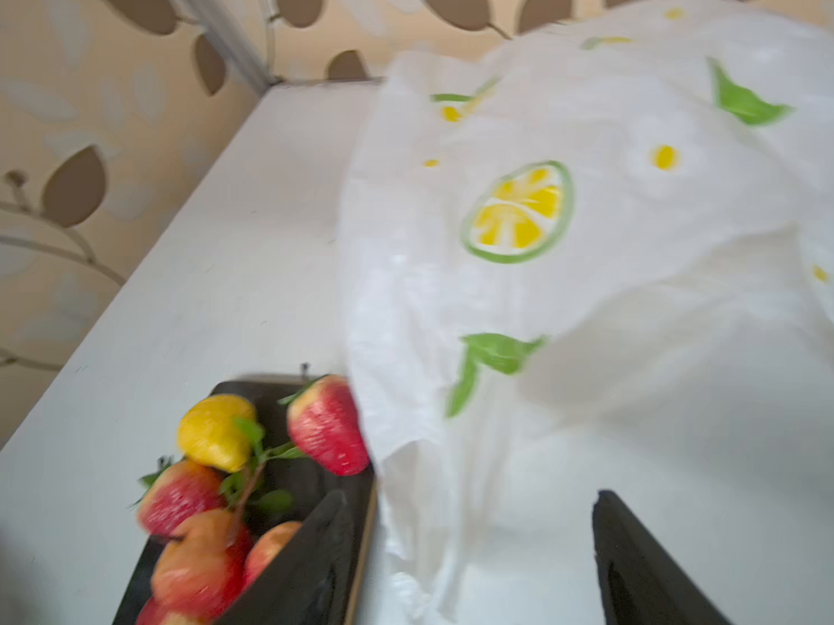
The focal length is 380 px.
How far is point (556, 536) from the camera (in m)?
0.254
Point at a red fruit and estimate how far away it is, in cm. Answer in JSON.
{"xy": [325, 433], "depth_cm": 28.2}
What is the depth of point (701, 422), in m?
0.258
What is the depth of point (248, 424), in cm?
32.2
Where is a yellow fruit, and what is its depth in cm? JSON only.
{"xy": [212, 440], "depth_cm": 30.4}
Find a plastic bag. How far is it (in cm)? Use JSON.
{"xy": [565, 174], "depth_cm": 20.3}
